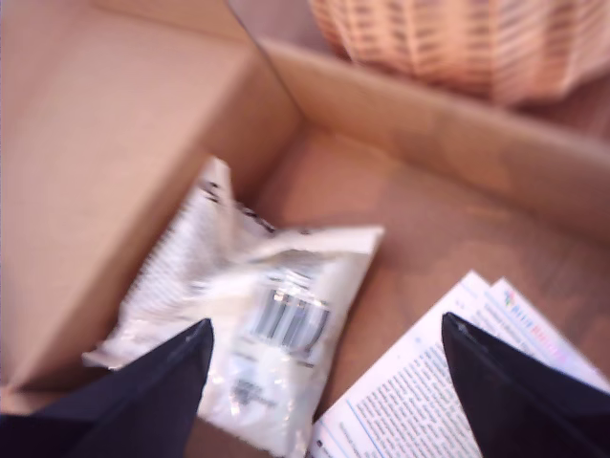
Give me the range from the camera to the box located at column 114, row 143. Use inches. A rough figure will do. ~9in
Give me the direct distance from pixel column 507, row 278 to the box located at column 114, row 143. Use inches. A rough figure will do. ~8in
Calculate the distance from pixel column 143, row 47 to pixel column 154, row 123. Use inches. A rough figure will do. ~2in
